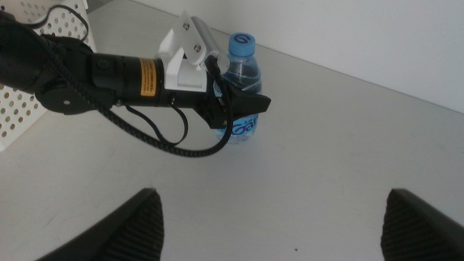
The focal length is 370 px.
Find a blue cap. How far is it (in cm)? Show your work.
Pixel: (242, 40)
Opposite edges: (229, 44), (255, 44)
Span in the image = 255 - 229 = 26 px
Actual span ~ 3.2 cm
Distance = focal length * actual span / span in the image = 370 * 3.2 / 26 = 45.5 cm
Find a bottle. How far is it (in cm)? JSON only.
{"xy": [242, 74], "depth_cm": 46.0}
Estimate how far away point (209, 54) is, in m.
0.383
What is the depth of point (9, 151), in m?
0.538
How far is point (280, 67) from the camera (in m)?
0.679
